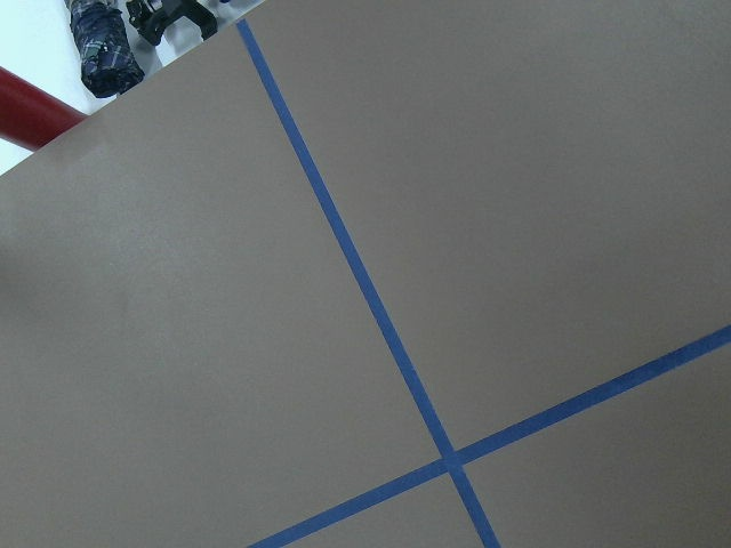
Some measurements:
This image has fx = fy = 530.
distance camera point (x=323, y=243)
Looks like 0.413 m.
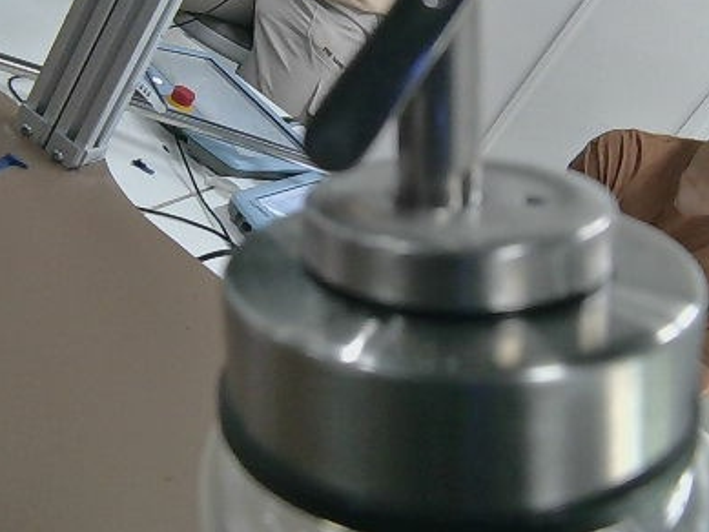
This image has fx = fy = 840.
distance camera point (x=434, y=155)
Looks like 0.229 m.
